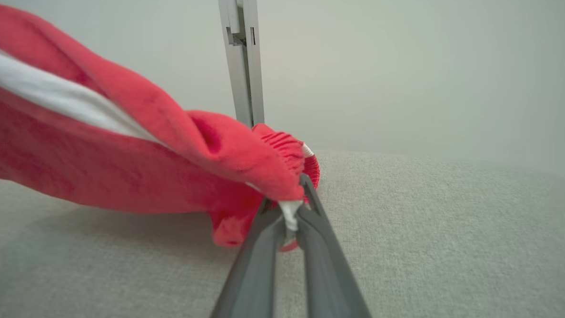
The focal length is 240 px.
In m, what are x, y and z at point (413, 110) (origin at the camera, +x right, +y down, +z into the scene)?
(0.314, -0.117, 0.560)

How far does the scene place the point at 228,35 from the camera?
534 millimetres

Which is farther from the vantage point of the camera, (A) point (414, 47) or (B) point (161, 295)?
(A) point (414, 47)

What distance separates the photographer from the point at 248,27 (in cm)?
52.0

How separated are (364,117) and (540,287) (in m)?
0.47

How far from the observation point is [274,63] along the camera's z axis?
552 mm

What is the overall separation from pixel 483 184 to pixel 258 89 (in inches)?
19.13

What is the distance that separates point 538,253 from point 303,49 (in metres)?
0.50

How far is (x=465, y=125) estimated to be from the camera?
0.56 metres

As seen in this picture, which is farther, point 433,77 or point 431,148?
point 431,148

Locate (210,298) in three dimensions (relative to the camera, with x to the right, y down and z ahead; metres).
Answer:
(-0.048, 0.094, 0.155)

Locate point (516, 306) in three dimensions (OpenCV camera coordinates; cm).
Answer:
(15.8, 10.0, 14.9)

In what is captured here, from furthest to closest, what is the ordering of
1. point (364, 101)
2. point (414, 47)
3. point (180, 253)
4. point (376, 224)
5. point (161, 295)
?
point (364, 101), point (414, 47), point (376, 224), point (180, 253), point (161, 295)

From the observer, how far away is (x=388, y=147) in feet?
2.03

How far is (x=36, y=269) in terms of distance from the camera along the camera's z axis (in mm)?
172

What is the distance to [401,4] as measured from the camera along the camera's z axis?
17.89 inches

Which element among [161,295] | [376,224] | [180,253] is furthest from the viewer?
[376,224]

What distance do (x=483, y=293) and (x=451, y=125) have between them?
521 mm

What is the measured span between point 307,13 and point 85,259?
0.54 meters

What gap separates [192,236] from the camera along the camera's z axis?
19.8 cm

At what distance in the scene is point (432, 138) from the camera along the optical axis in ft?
1.94

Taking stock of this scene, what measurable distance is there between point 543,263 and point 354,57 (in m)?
0.47

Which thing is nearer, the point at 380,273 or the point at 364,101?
the point at 380,273
